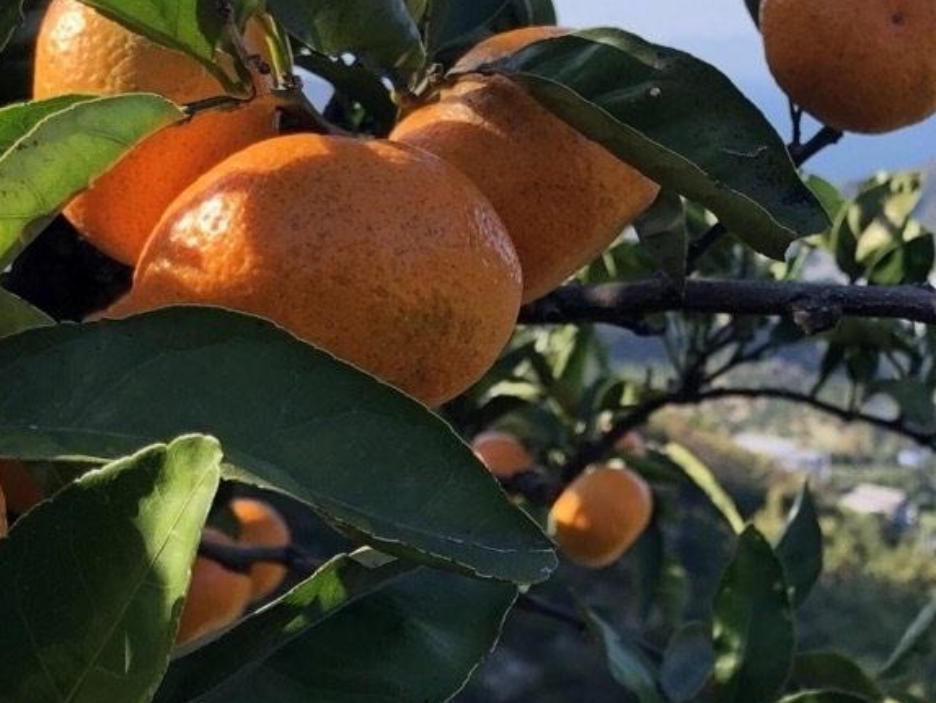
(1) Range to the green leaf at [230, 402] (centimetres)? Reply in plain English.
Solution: The distance from the camera to the green leaf at [230, 402] is 33.6 cm.
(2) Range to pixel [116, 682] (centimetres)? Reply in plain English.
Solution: The distance from the camera to pixel [116, 682] is 33.4 cm.
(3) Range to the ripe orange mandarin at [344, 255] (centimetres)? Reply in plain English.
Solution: The distance from the camera to the ripe orange mandarin at [344, 255] is 37.9 cm.
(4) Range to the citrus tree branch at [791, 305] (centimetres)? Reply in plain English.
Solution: The distance from the camera to the citrus tree branch at [791, 305] is 42.8 cm.
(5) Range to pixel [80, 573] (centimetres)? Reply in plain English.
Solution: The distance from the camera to pixel [80, 573] is 33.0 cm.
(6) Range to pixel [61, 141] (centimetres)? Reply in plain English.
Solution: The distance from the camera to pixel [61, 141] is 32.5 cm.
